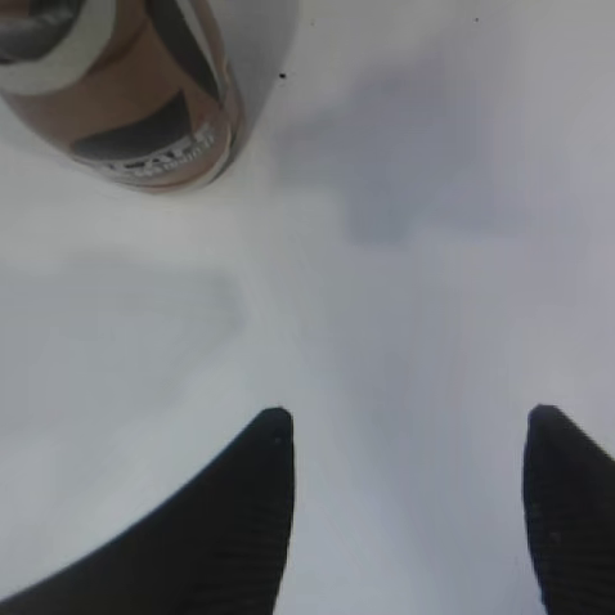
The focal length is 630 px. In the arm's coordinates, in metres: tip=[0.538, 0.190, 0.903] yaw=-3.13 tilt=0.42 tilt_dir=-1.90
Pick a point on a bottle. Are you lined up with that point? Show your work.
Bottle: pixel (122, 81)
Going straight down, the gripper lands at: (358, 374)
Error right in the image ~ -0.060 m
Error up in the image ~ 0.077 m
Image right, in the arm's axes = (cos(yaw), sin(yaw)) = (cos(-3.13), sin(-3.13)) = (-1.000, -0.012)
Image up, in the arm's axes = (-sin(yaw), cos(yaw)) = (0.012, -1.000)
Move = error right * image right + error up * image up = -0.060 * (-1.000, -0.012) + 0.077 * (0.012, -1.000) = (0.061, -0.076) m
Goal = tip + move = (0.538, 0.190) + (0.061, -0.076) = (0.599, 0.114) m
Length of the move = sqrt(0.061**2 + (-0.076)**2) = 0.097 m
Lined up (within 0.02 m)? 0.097 >= 0.02, so no
